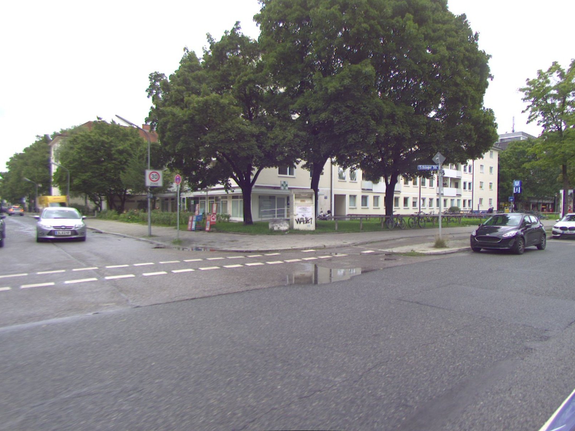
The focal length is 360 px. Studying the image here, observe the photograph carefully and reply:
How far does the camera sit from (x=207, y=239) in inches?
656

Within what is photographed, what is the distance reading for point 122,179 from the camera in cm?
3933

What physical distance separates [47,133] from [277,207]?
2659 inches

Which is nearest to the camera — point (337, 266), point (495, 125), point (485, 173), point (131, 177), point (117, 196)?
point (337, 266)

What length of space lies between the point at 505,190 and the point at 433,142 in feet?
229

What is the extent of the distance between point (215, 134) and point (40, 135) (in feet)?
258

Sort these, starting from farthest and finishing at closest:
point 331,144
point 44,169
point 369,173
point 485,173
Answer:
point 44,169
point 485,173
point 369,173
point 331,144

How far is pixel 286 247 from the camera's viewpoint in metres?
13.8

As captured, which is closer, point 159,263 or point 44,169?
point 159,263

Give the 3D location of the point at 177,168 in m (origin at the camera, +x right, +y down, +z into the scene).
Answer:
(-7.13, -2.96, 23.52)

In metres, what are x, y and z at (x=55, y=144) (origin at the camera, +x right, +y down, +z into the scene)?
(-40.71, -12.10, 64.62)

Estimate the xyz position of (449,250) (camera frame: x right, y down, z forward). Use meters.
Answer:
(6.01, 1.25, 12.93)

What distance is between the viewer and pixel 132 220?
32895 millimetres

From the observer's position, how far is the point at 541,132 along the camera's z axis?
2657cm

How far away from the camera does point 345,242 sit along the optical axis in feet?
48.5

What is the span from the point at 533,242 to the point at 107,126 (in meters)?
46.4

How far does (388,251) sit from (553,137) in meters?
21.7

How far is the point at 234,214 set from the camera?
34.8 m

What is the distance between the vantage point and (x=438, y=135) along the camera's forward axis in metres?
18.7

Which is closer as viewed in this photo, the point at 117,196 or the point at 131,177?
the point at 131,177

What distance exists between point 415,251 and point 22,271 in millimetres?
11470

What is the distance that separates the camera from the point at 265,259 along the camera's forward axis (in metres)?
11.0
